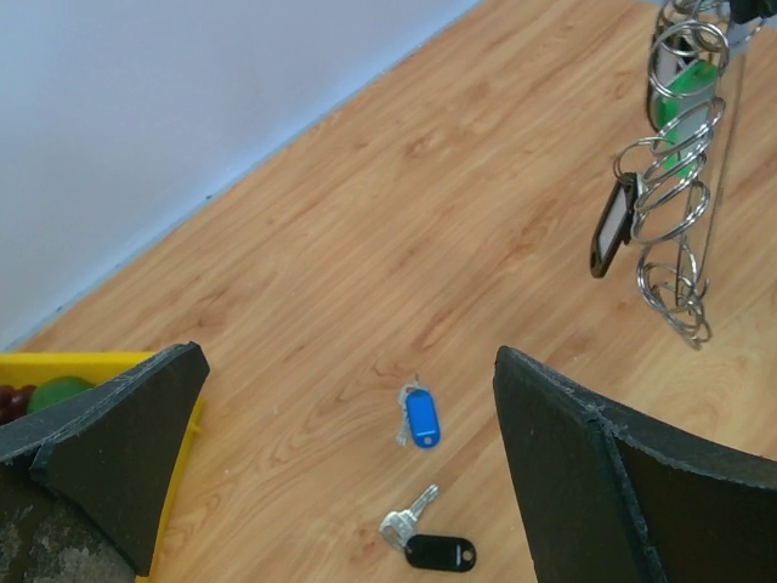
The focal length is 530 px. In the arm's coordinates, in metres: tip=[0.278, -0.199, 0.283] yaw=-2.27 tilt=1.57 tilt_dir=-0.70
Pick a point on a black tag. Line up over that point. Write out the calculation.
Black tag: at (438, 553)
Spot straight below the gripper: (454, 565)
Gap right in the image ≈ -0.010 m
Gap up in the image ≈ 0.007 m
Image right, in the arm's axes = (cos(yaw), sin(yaw)) = (cos(-2.27), sin(-2.27)) = (-0.644, -0.765)
Image up, in the arm's axes = (-sin(yaw), cos(yaw)) = (0.765, -0.644)
Move = gap right × image right + gap up × image up = -0.010 × (-0.644, -0.765) + 0.007 × (0.765, -0.644) = (0.012, 0.003) m
New position = tip + move = (0.278, -0.199) + (0.012, 0.003) = (0.290, -0.196) m
Distance to move = √(0.012² + 0.003²) = 0.012 m
Lined up already (within 0.02 m)? 0.012 < 0.02, so yes
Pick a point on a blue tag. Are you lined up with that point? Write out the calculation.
Blue tag: at (421, 412)
Spot straight below the gripper: (454, 565)
Gap right in the image ≈ -0.012 m
Gap up in the image ≈ 0.110 m
Image right, in the arm's axes = (cos(yaw), sin(yaw)) = (cos(-2.27), sin(-2.27)) = (-0.644, -0.765)
Image up, in the arm's axes = (-sin(yaw), cos(yaw)) = (0.765, -0.644)
Move = gap right × image right + gap up × image up = -0.012 × (-0.644, -0.765) + 0.110 × (0.765, -0.644) = (0.092, -0.062) m
New position = tip + move = (0.278, -0.199) + (0.092, -0.062) = (0.370, -0.261) m
Distance to move = √(0.092² + (-0.062)²) = 0.111 m
Lined up (within 0.02 m)? 0.111 ≥ 0.02, so no
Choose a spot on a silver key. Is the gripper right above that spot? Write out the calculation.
Silver key: at (400, 521)
Spot straight below the gripper: (454, 565)
Gap right in the image ≈ -0.035 m
Gap up in the image ≈ 0.031 m
Image right, in the arm's axes = (cos(yaw), sin(yaw)) = (cos(-2.27), sin(-2.27)) = (-0.644, -0.765)
Image up, in the arm's axes = (-sin(yaw), cos(yaw)) = (0.765, -0.644)
Move = gap right × image right + gap up × image up = -0.035 × (-0.644, -0.765) + 0.031 × (0.765, -0.644) = (0.046, 0.007) m
New position = tip + move = (0.278, -0.199) + (0.046, 0.007) = (0.324, -0.192) m
Distance to move = √(0.046² + 0.007²) = 0.047 m
Lined up (within 0.02 m)? 0.047 ≥ 0.02, so no
